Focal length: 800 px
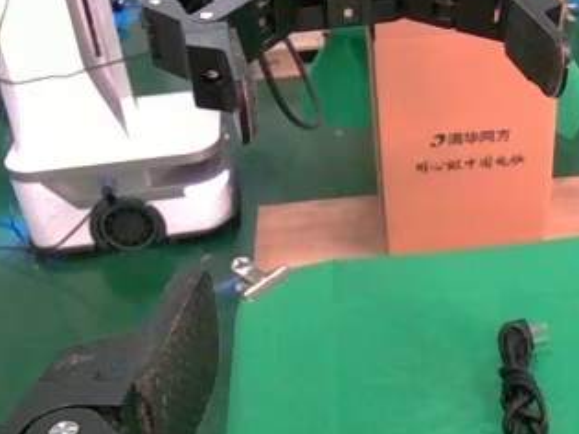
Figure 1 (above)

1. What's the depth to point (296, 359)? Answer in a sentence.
I'd estimate 85.8 cm.
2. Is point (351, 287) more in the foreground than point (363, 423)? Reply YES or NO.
NO
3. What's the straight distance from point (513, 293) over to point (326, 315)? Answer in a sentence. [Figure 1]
I'd say 21.8 cm.
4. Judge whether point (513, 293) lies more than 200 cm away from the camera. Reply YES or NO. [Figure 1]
NO
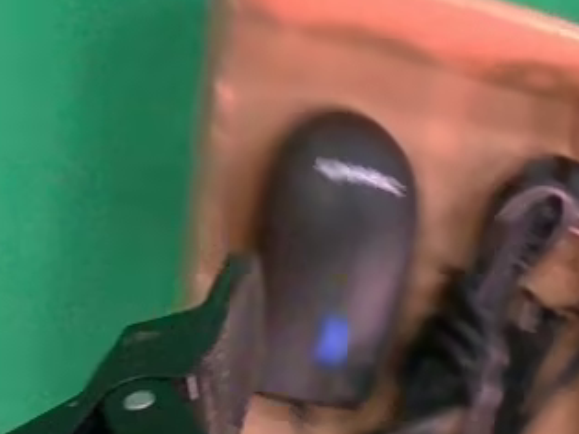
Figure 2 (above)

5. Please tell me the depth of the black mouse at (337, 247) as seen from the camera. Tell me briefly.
Roughly 25.2 cm.
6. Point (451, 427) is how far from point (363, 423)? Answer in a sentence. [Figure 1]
The distance is about 8.5 cm.
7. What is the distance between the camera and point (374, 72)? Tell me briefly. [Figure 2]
Close to 30.6 cm.
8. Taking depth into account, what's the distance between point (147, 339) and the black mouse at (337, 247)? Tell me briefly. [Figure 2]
Around 13.0 cm, point to point.
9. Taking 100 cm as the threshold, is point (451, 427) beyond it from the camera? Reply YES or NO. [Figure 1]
NO
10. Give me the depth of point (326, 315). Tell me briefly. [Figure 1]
Somewhere near 91.8 cm.
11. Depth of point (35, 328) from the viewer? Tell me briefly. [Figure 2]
Roughly 25.4 cm.
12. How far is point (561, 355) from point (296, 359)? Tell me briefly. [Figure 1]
Close to 28.0 cm.
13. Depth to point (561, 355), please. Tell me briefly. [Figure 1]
80.1 cm, roughly.
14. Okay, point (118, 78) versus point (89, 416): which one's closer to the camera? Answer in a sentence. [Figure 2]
Point (89, 416) is closest.
